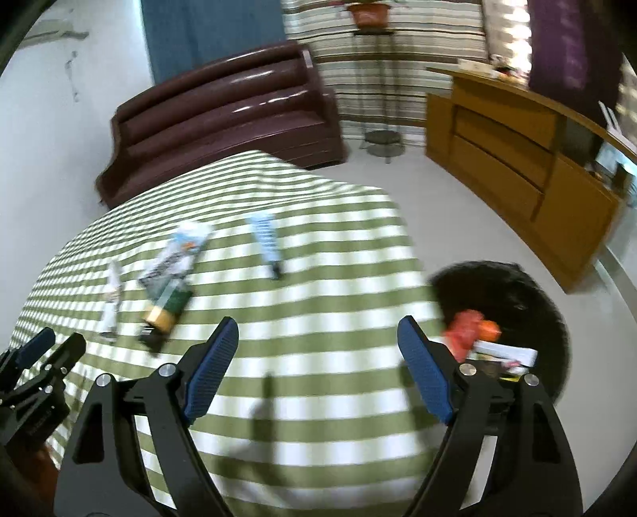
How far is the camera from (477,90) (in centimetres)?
77.2

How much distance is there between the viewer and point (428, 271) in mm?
889

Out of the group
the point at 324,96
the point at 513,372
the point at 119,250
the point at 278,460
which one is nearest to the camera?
the point at 278,460

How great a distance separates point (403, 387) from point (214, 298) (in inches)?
6.33

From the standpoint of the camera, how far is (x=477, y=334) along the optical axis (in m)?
0.257

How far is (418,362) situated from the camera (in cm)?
8.8

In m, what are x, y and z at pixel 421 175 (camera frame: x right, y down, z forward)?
(0.648, -0.518, 1.397)

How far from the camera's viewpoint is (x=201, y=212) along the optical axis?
0.321 meters

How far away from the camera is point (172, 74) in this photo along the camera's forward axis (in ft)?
4.595

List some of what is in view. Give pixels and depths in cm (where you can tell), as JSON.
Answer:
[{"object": "black trash bin", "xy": [513, 294], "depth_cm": 25.2}, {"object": "wooden sideboard", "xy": [517, 146]}, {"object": "plant stand", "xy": [378, 135], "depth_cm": 157.5}]

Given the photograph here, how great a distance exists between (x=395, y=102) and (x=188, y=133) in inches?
63.25

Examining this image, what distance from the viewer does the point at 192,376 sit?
7.0 centimetres

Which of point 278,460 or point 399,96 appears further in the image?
point 399,96

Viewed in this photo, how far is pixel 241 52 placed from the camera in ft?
4.580

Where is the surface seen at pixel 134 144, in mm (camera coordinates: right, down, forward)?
(-1629, -991, 1540)

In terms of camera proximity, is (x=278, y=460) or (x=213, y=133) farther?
(x=213, y=133)

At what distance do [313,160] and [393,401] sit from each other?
162.3 centimetres

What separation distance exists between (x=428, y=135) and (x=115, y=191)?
2353 millimetres
